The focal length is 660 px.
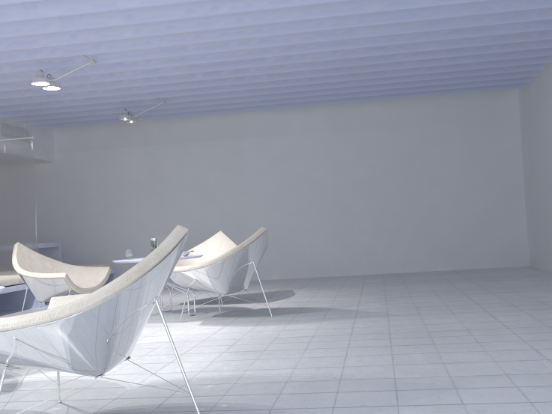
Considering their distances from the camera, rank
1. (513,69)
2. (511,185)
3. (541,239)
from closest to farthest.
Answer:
(513,69) < (541,239) < (511,185)

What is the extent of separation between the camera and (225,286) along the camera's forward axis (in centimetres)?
548

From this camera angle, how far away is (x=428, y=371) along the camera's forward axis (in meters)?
3.11

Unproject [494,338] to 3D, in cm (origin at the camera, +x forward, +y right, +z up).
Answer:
(388, 129, -78)

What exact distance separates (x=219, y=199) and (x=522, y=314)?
598 centimetres

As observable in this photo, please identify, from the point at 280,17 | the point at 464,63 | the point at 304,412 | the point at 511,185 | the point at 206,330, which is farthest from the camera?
the point at 511,185

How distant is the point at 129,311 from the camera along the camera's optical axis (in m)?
2.45

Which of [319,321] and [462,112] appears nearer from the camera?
[319,321]

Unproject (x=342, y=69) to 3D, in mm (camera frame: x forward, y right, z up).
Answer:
(7602, 761, 1559)

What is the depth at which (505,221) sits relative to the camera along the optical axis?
9.39m

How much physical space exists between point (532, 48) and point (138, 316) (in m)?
5.85

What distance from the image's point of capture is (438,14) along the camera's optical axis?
226 inches

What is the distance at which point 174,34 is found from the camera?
6.09 meters

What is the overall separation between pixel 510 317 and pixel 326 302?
2034 mm

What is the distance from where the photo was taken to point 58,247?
32.5ft

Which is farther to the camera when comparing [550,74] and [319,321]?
[550,74]

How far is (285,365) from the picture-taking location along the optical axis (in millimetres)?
3472

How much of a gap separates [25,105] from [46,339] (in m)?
6.94

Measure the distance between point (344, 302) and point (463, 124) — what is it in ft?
14.3

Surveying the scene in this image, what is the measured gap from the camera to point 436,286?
7.24 m

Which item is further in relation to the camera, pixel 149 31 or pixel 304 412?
pixel 149 31

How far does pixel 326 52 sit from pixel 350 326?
3.32 metres

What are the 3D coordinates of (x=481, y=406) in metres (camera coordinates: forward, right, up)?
(2.46, 0.77, -0.75)
